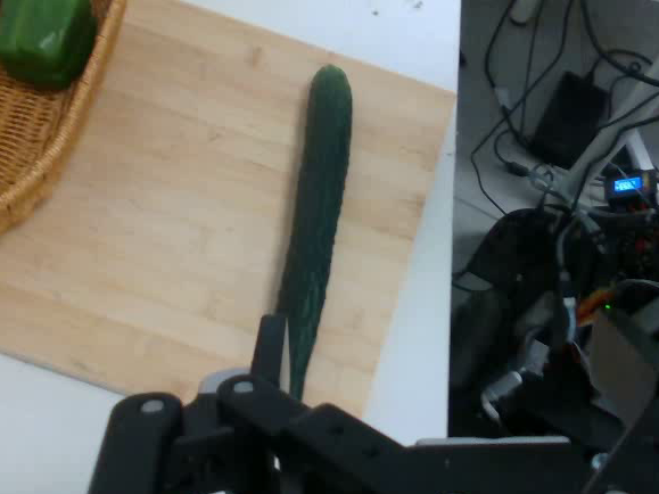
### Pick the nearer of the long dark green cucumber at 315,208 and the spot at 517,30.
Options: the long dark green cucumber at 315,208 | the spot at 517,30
the long dark green cucumber at 315,208

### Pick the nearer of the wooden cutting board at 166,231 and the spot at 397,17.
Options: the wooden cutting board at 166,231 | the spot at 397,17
the wooden cutting board at 166,231

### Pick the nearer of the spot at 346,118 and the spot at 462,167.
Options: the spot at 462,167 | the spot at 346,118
the spot at 346,118

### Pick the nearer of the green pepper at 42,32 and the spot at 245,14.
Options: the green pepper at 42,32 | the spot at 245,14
the green pepper at 42,32

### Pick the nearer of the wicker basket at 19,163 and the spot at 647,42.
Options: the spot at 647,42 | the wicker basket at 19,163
the wicker basket at 19,163

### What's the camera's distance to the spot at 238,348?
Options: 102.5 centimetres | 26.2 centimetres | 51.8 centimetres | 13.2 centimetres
51.8 centimetres

